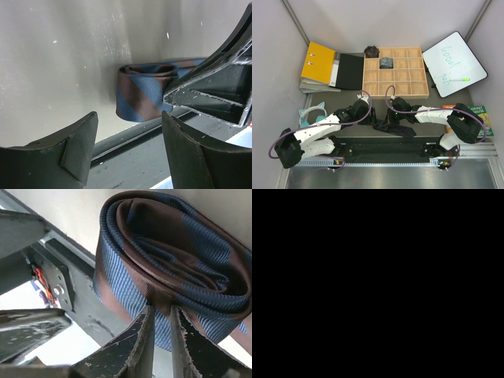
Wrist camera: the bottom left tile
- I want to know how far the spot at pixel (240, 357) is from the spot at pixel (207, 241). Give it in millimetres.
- roughly 89 millimetres
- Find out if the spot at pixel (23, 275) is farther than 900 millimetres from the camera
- no
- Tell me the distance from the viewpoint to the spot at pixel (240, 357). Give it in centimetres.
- 18.2 centimetres or so.
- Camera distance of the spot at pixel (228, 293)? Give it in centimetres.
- Close to 13.0 centimetres.
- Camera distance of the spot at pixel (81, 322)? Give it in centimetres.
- Around 39.3 centimetres.
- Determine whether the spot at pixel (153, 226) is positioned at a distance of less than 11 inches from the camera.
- yes
